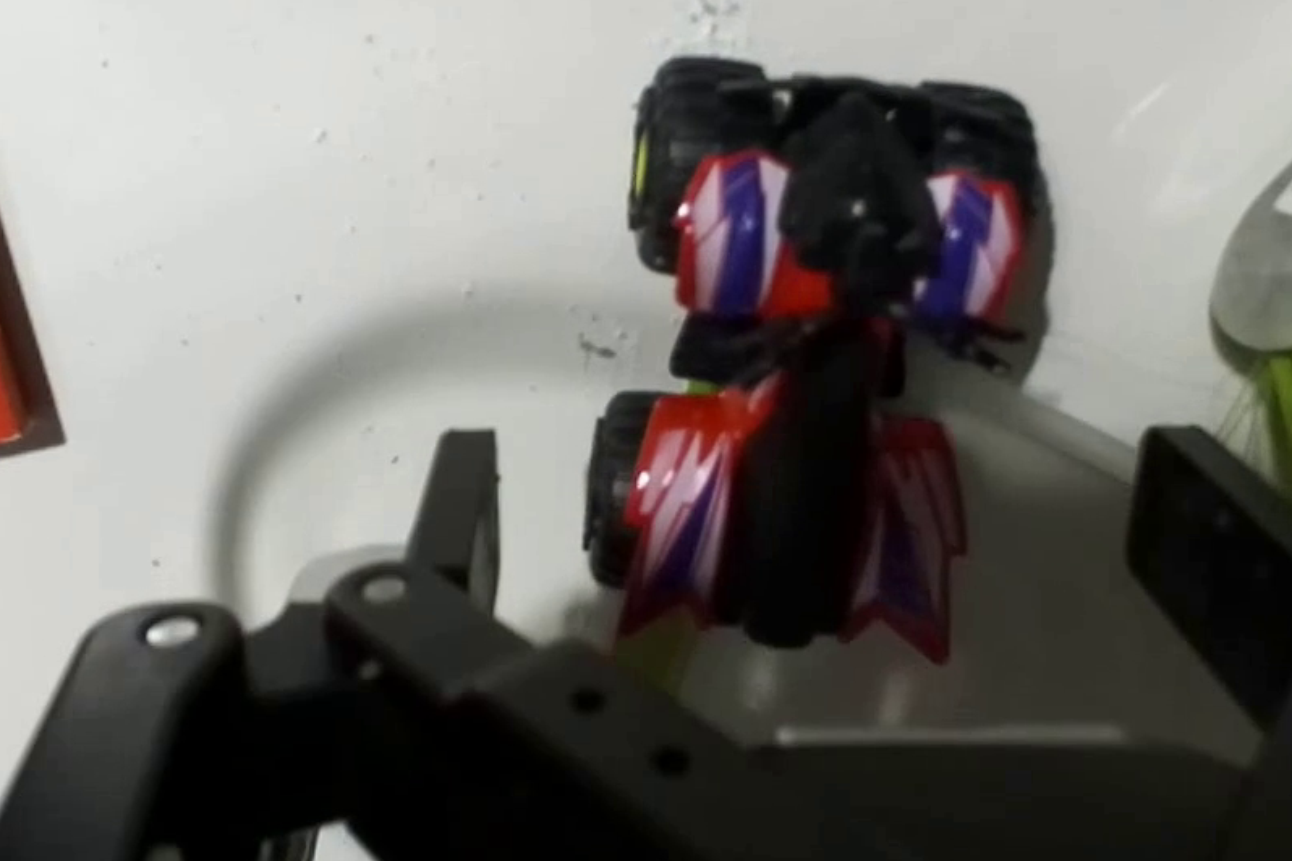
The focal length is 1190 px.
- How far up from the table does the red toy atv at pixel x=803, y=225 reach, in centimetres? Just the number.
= 4.5
